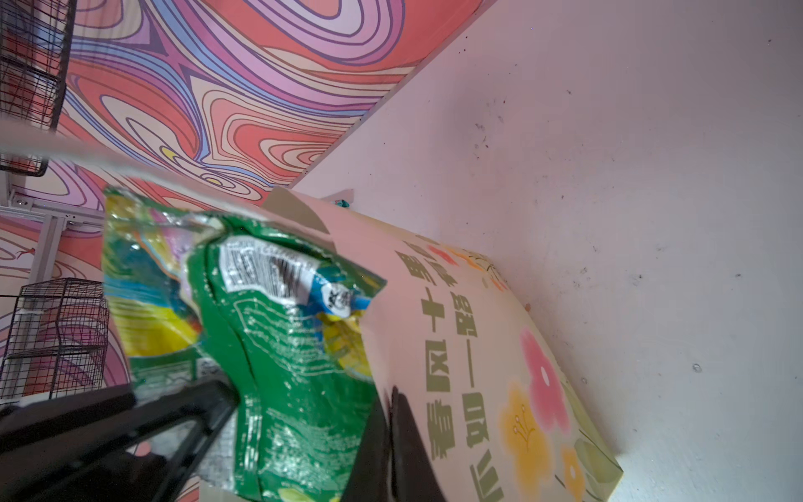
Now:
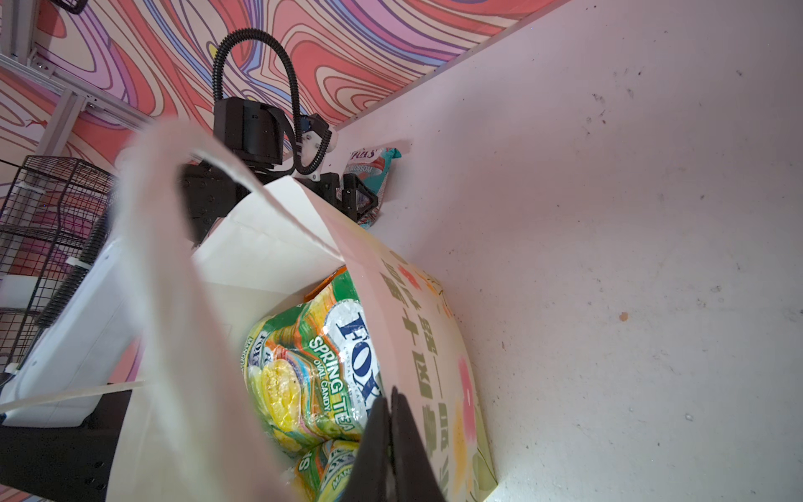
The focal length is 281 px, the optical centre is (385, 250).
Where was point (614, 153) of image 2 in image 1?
[499, 171]
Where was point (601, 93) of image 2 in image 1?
[482, 122]
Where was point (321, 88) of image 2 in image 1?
[268, 156]
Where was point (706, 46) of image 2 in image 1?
[544, 73]
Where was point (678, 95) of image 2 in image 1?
[533, 116]
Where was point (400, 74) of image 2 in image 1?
[332, 129]
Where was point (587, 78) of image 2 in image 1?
[470, 111]
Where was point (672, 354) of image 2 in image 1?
[565, 329]
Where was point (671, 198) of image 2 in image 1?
[543, 201]
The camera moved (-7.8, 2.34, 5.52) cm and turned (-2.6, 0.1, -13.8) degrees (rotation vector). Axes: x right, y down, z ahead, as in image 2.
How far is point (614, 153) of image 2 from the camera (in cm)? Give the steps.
In image 1: (499, 171)
Lens distortion: small
With the camera's turn undone = (499, 171) rotated by (2.6, -0.1, 13.8) degrees = (517, 187)
Disparity in x = 517 − 614 = -97 px
Pixels from centre = 517 − 385 = 132 px
Depth = (focal length × move right − pixels from centre × move ahead) / disparity = (281 × (-7.8) − 132 × 5.52) / (-97) = (-2191.8 − 728.64) / (-97) = -2920.44 / (-97) = 30.1 cm
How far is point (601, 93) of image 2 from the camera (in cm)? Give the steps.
In image 1: (482, 122)
Lens distortion: small, but non-square pixels can throw off triangulation
Depth by eye ≈ 31.6 cm
